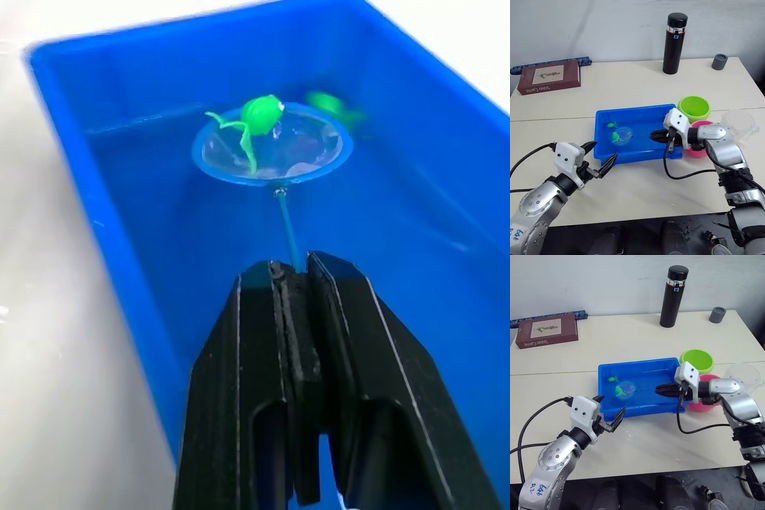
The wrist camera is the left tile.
Given the spot at pixel column 183, row 467 and the green toy fish @ column 262, row 112, return the one farther from the camera.
Options: the green toy fish @ column 262, row 112 | the spot at pixel column 183, row 467

the green toy fish @ column 262, row 112

Given the spot at pixel column 345, row 83 and the spot at pixel column 66, row 384, return the one farther from the camera.
Options: the spot at pixel column 345, row 83 | the spot at pixel column 66, row 384

the spot at pixel column 345, row 83

Given the spot at pixel column 412, row 164 and the spot at pixel column 203, row 373, return the one farther from the camera.
Options: the spot at pixel column 412, row 164 | the spot at pixel column 203, row 373

the spot at pixel column 412, row 164

Given the spot at pixel column 49, row 361 and the spot at pixel column 412, row 172, return the one farther from the camera.
Options: the spot at pixel column 412, row 172 | the spot at pixel column 49, row 361

the spot at pixel column 412, row 172

